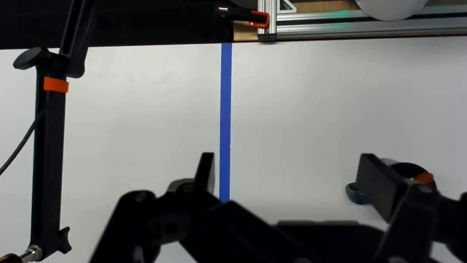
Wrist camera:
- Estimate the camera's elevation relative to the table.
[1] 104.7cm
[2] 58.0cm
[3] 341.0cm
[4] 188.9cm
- 2
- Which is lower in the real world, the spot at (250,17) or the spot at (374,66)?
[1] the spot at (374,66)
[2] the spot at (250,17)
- 1
